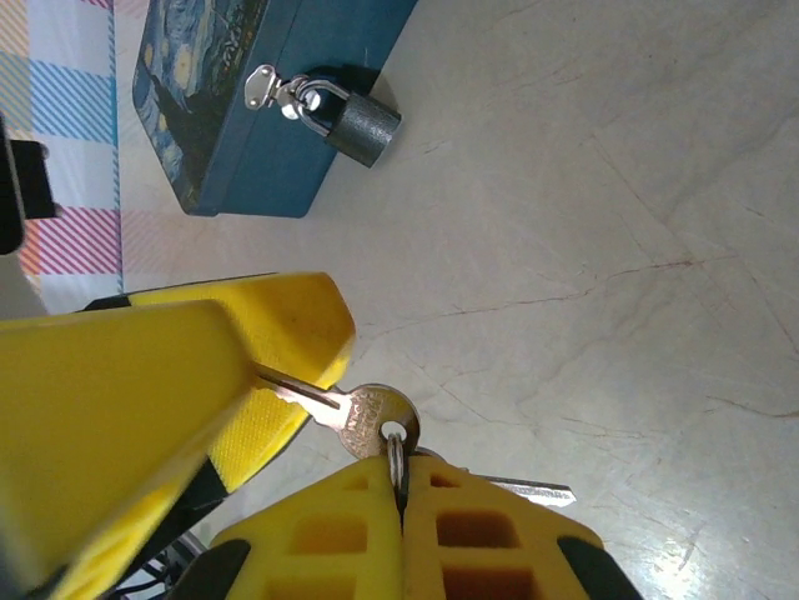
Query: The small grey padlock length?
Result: 5.2 cm
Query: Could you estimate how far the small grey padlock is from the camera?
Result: 24.4 cm
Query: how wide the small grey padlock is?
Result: 2.8 cm
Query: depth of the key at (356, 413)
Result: 9.5 cm
